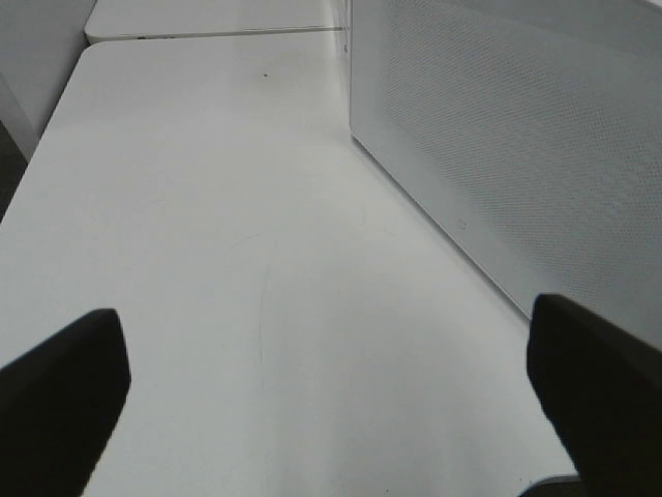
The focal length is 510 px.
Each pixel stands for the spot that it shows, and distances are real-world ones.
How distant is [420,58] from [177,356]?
0.944 ft

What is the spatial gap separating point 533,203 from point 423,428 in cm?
16.7

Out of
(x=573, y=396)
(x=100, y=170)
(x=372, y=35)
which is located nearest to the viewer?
(x=573, y=396)

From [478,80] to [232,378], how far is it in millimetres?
269

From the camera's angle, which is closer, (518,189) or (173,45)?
(518,189)

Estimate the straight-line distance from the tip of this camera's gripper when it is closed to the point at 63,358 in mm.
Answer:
56

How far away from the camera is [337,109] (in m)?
0.586

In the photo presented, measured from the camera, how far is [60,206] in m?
0.495

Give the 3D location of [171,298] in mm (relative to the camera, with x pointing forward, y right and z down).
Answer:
(421, -130, 60)

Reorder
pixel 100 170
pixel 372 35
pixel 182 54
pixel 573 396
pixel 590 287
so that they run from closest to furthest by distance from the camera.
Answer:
pixel 573 396 → pixel 590 287 → pixel 372 35 → pixel 100 170 → pixel 182 54

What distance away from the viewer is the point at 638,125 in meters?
0.246

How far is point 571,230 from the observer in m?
0.312

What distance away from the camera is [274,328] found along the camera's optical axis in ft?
1.313

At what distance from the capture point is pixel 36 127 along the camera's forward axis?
0.578 m

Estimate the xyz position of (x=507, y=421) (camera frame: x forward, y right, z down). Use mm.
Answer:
(350, 121, 133)

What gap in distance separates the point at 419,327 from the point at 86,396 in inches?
12.65

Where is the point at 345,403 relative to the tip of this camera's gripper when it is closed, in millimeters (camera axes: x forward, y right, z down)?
(239, 12, 93)

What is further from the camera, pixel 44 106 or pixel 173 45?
pixel 173 45

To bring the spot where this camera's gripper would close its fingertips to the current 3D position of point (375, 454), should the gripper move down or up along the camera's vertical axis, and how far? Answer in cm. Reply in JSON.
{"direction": "down", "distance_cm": 11.8}

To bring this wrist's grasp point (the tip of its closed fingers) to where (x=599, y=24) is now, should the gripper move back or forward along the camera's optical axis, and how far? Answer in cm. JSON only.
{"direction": "forward", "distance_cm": 12.3}

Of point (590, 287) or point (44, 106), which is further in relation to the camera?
point (44, 106)

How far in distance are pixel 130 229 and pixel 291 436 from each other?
24.5 centimetres

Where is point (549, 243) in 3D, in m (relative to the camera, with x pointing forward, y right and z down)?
(0.334, 0.144, 0.012)

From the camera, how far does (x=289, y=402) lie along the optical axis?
362 millimetres

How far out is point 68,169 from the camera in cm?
53.0

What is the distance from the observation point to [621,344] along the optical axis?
0.094 metres

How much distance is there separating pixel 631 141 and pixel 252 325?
28.3 cm
